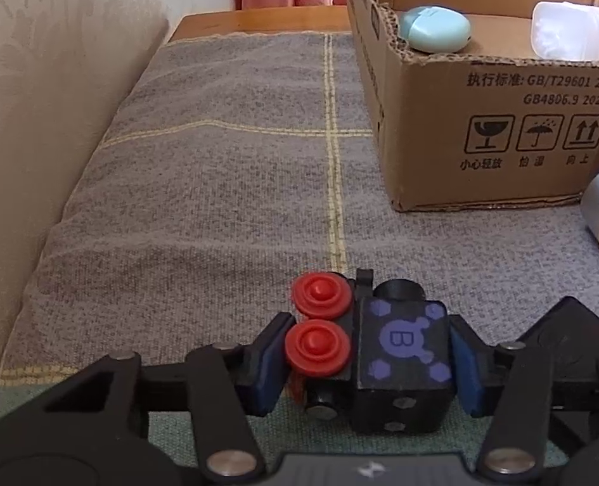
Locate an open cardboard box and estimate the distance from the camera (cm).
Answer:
(566, 129), 17.5 cm

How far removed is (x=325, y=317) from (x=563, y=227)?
0.439 ft

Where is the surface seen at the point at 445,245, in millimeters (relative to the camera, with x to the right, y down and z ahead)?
(63, 1, 198)

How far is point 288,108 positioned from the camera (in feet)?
0.895

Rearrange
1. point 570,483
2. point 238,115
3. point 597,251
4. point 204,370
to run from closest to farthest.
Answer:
point 570,483 → point 204,370 → point 597,251 → point 238,115

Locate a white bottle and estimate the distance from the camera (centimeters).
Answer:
(598, 40), 24.1 centimeters

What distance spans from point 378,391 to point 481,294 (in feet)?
0.264

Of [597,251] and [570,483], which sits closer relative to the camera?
[570,483]

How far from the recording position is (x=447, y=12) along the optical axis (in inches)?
11.52

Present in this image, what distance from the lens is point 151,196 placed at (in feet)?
0.724

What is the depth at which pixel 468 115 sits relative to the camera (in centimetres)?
17.1

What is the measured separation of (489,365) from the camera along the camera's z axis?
0.103 m

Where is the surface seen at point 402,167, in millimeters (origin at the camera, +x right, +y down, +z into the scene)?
(43, -31, 191)

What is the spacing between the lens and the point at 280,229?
0.209m

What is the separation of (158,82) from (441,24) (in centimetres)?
19.9

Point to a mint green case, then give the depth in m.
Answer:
(433, 31), 0.282 m

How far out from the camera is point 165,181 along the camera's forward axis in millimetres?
227

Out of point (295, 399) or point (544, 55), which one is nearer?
point (295, 399)

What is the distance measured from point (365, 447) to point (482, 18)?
0.368 metres

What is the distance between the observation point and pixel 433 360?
125 mm
